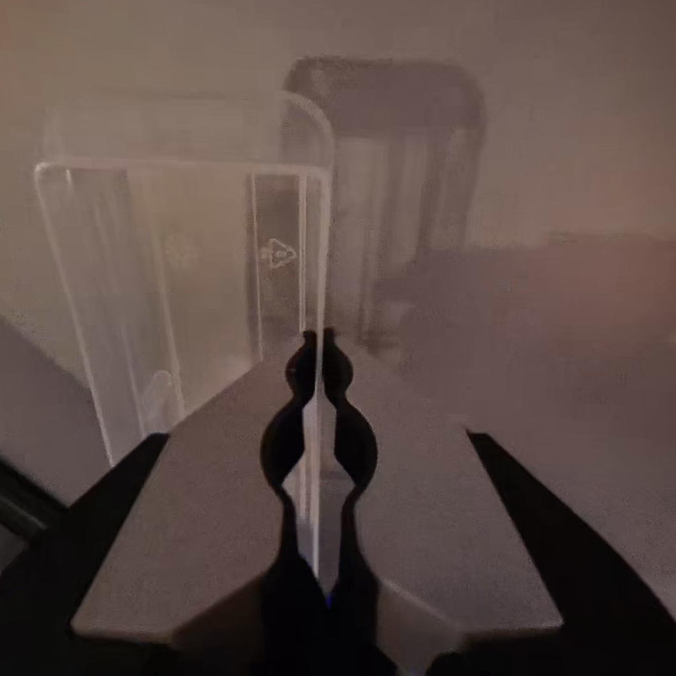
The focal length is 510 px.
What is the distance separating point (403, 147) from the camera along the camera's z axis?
0.531 ft

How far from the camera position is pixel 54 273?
199 millimetres

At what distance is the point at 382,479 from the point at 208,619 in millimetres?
36

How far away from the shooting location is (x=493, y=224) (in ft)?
0.546

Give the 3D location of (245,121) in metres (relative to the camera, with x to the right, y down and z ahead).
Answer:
(-0.029, -0.065, 0.165)

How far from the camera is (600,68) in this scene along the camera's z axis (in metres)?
0.147

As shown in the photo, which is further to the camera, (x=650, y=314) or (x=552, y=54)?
(x=650, y=314)

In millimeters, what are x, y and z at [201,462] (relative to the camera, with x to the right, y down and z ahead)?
(-24, 23, 88)

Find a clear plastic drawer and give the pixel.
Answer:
(178,257)

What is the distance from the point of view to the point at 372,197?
0.169 m

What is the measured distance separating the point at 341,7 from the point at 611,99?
78mm

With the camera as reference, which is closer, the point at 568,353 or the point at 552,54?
the point at 552,54

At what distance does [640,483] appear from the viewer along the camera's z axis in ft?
0.636

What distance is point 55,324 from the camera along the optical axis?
20.8 centimetres

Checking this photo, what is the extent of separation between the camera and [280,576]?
2.64 inches

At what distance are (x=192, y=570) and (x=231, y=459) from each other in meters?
0.023

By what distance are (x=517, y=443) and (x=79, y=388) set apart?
7.30 inches
